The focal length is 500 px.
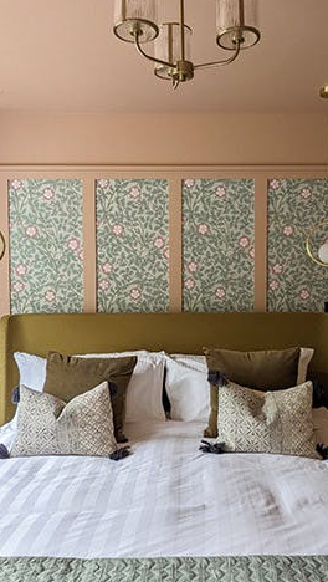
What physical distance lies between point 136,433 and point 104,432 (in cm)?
28

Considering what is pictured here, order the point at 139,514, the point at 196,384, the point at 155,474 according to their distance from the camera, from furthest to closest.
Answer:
the point at 196,384, the point at 155,474, the point at 139,514

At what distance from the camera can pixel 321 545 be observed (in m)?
1.49

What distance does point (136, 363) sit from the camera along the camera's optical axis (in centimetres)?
267

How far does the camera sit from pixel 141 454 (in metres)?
2.24

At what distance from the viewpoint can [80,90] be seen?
2.68m

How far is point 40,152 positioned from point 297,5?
1782 mm

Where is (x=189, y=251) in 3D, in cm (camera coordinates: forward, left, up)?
(309, -16, 24)

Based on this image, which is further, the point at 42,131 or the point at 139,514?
the point at 42,131

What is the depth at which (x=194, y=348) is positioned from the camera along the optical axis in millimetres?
2969

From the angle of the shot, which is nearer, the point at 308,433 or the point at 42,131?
the point at 308,433

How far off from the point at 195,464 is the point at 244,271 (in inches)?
52.6

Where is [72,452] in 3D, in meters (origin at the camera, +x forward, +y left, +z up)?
(2.25, 0.40, -0.71)

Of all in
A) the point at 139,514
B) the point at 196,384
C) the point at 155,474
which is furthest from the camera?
the point at 196,384

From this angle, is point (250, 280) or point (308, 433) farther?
point (250, 280)

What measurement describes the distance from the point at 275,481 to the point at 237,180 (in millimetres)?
1800

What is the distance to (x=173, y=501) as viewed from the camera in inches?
70.7

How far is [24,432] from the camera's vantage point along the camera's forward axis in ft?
7.49

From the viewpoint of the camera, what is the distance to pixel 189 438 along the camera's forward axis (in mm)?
2425

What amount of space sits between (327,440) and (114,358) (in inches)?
44.3

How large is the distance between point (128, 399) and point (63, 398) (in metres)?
0.36

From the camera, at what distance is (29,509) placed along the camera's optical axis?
176 cm

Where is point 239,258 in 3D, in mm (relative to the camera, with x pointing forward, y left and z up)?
(3080, -464, 203)
